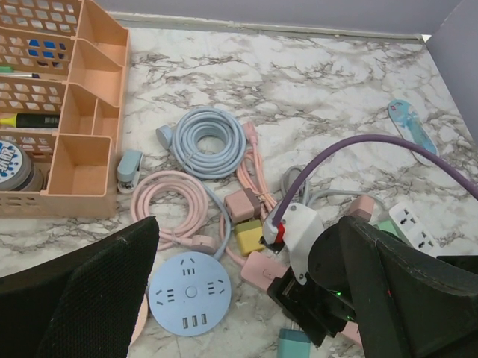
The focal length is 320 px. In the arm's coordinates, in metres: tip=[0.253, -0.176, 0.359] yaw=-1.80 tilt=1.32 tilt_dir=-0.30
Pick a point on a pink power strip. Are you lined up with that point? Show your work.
Pink power strip: pixel (263, 268)
Going straight down, the gripper lands at: (192, 295)
Offset right in the picture ≈ 0.099 m
Offset up in the picture ≈ 0.039 m
Picture right, in the arm's axes = (cos(yaw), sin(yaw)) = (cos(-1.80), sin(-1.80)) = (-0.227, -0.974)
Picture up, in the arm's axes = (-sin(yaw), cos(yaw)) = (0.974, -0.227)
Move = offset right * picture right + offset up * picture up = 0.099 * (-0.227, -0.974) + 0.039 * (0.974, -0.227) = (0.016, -0.105) m
Goal = tip + move = (0.253, -0.176) + (0.016, -0.105) = (0.269, -0.281) m
Distance to move = sqrt(0.016^2 + (-0.105)^2) = 0.106 m
Lined up (within 0.02 m)? 0.106 >= 0.02, so no
